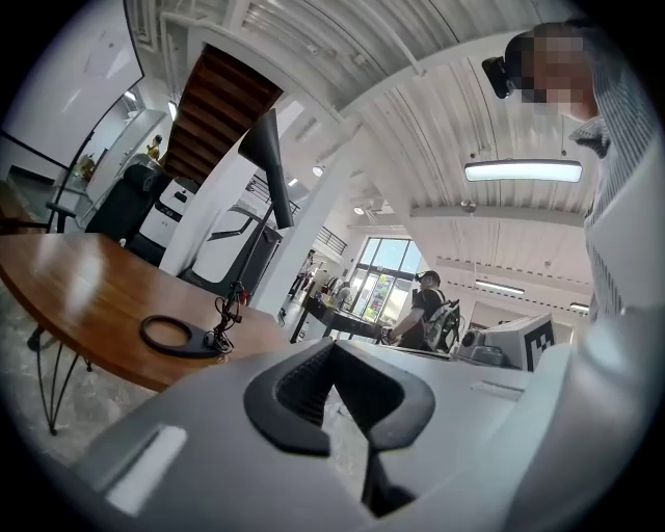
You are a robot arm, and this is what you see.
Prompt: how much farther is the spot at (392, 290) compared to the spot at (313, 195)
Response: The depth of the spot at (392, 290) exceeds that of the spot at (313, 195) by 5.23 meters.

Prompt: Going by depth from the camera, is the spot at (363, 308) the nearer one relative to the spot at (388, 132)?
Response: no

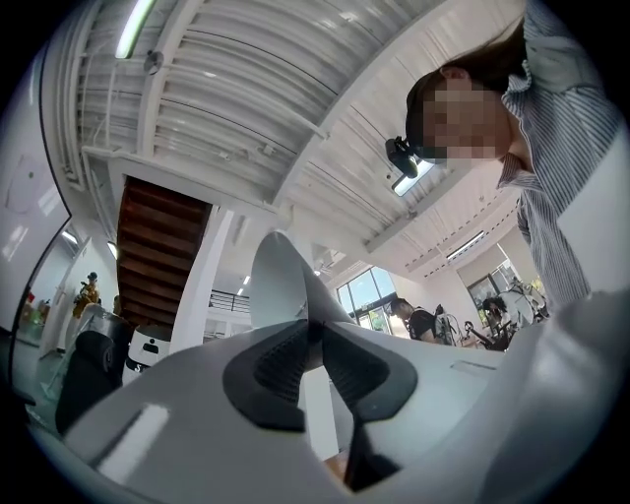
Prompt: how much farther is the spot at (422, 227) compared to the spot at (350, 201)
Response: The depth of the spot at (422, 227) exceeds that of the spot at (350, 201) by 0.58 meters.

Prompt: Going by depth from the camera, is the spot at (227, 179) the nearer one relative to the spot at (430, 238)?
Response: yes

